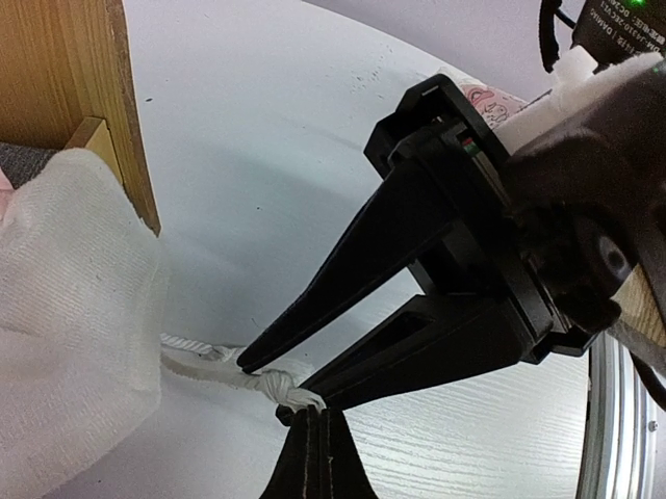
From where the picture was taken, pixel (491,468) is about 18.3 cm away.
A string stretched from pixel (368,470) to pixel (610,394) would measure 23.9 cm.
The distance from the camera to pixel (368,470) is 16.9 cm.
